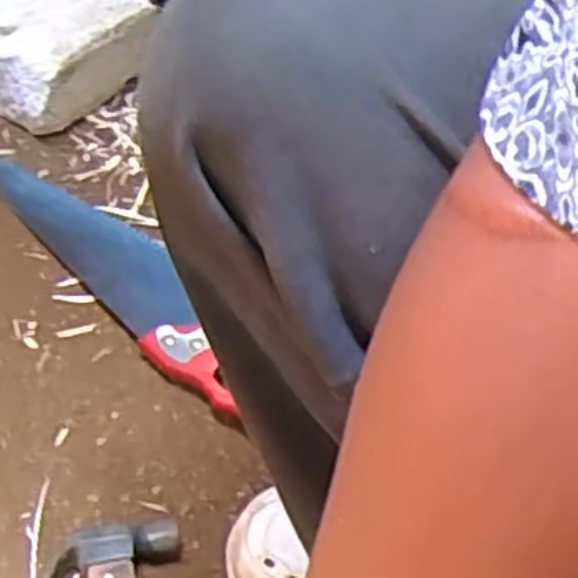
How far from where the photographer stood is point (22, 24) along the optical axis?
3.142 feet

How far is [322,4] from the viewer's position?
0.864 feet

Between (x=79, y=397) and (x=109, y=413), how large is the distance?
34 millimetres

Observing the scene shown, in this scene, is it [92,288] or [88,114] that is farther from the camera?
[88,114]

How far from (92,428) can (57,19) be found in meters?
0.450

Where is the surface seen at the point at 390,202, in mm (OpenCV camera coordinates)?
(29, -25, 270)

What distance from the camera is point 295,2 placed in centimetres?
26.3

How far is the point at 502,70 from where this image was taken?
8.45 inches

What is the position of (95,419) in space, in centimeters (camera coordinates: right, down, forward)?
(-15.2, 10.2, 73.5)

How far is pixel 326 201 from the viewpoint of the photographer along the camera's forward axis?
0.893 feet

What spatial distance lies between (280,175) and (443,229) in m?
0.068

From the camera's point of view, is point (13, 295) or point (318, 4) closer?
point (318, 4)

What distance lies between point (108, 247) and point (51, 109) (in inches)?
7.45

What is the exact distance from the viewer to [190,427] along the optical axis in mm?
727

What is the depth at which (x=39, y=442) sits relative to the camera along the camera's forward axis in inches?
28.47

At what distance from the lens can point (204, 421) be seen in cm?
72.6

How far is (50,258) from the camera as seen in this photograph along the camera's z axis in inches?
33.31

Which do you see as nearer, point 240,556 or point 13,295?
point 240,556

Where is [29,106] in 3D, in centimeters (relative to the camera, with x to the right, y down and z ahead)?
(-26.4, -18.6, 94.1)

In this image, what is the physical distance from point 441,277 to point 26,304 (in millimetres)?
654

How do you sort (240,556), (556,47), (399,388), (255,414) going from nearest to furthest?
(556,47) → (399,388) → (255,414) → (240,556)

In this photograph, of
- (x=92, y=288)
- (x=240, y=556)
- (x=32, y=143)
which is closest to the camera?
(x=240, y=556)

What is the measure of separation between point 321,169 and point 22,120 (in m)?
0.767
